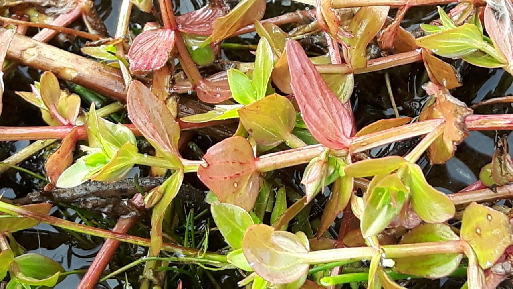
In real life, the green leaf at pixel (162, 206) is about 1.5cm long.
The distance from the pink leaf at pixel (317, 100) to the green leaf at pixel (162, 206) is 3.3cm.
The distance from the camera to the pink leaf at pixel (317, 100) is 11.5cm.
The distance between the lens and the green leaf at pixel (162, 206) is 12.3cm.
